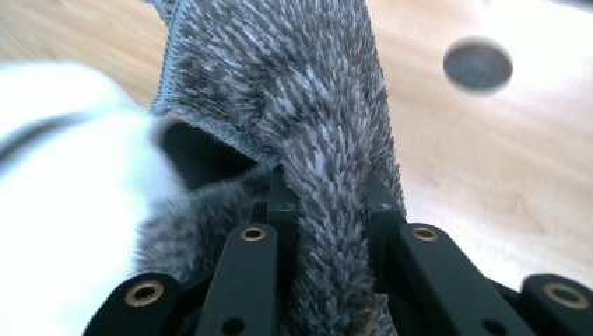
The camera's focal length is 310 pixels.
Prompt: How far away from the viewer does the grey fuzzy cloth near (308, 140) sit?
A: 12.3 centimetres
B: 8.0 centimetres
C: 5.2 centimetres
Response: B

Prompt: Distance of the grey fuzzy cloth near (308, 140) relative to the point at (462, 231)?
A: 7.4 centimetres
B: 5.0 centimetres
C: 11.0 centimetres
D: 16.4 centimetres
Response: D

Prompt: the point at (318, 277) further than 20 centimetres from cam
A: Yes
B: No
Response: B

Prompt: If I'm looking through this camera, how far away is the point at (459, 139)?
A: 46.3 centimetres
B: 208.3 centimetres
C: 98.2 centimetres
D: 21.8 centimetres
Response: D

